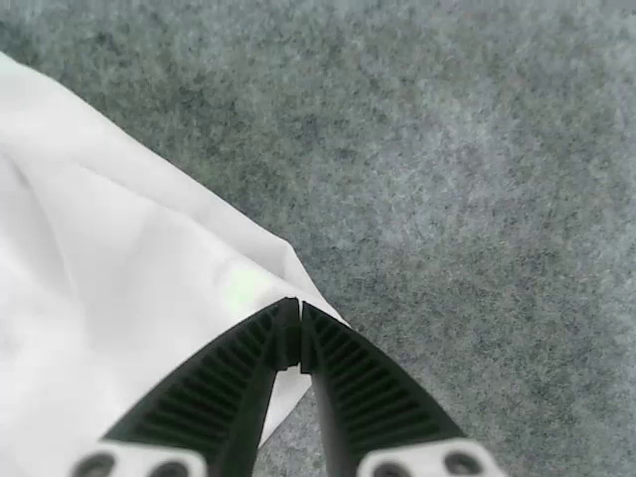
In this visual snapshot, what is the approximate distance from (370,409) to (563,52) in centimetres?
13.1

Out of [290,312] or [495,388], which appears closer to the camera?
[290,312]

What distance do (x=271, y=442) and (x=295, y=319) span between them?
0.202 feet

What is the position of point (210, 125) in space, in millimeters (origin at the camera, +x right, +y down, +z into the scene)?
(-36, -35, 139)

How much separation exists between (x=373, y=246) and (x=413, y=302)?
2.4cm

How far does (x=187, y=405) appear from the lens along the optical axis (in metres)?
0.084

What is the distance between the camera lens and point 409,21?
14.1cm

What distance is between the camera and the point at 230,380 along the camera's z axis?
93 millimetres

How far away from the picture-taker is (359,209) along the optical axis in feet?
0.481

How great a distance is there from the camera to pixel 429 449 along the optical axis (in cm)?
7.4

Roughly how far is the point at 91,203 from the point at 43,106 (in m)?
0.032

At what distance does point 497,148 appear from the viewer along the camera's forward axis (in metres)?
0.149

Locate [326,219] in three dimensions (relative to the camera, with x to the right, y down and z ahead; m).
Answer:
(0.000, -0.007, 0.146)

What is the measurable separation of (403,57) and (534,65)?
4.3 cm

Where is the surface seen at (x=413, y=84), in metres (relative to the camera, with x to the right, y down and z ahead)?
(0.027, -0.049, 0.143)

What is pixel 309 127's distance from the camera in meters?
0.142

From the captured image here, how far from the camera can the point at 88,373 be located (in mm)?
133

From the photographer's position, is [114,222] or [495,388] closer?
[114,222]

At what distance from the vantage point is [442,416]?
0.276ft

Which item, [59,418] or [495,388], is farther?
[495,388]
